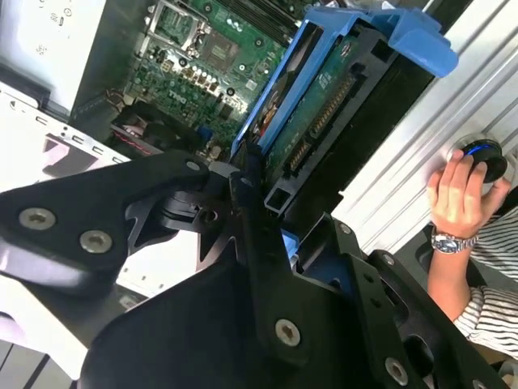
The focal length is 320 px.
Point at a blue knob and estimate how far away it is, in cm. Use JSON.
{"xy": [486, 158], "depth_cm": 45.0}
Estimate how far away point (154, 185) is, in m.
0.093
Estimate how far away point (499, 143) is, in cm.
48.9
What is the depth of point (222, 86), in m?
0.445
